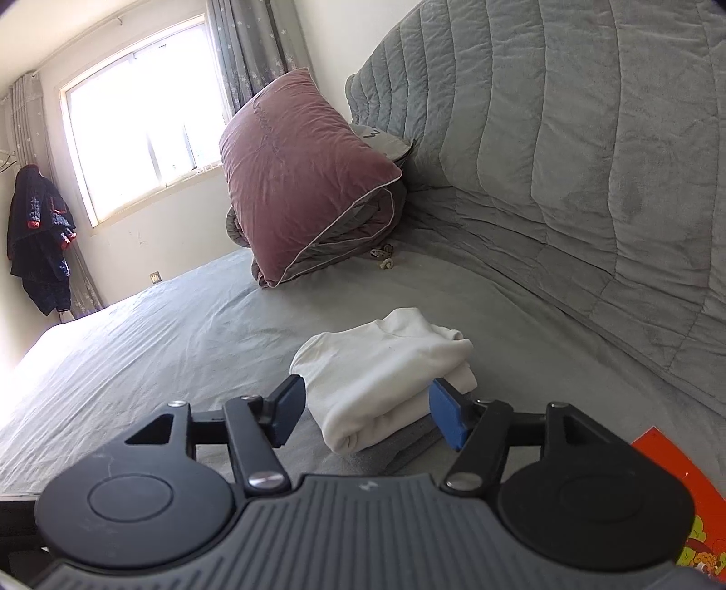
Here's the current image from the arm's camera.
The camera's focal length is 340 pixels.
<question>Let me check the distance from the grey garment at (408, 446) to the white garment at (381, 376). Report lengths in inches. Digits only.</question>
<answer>3.1</answer>
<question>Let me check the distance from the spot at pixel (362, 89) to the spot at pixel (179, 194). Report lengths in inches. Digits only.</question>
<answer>66.7</answer>
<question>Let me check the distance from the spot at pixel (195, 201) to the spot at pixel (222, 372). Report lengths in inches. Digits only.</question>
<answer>82.5</answer>
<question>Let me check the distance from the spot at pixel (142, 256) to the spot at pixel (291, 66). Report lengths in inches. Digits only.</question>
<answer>71.0</answer>
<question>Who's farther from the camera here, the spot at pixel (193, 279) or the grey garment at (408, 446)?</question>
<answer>spot at pixel (193, 279)</answer>
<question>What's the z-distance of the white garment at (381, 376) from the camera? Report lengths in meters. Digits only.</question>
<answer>0.320</answer>
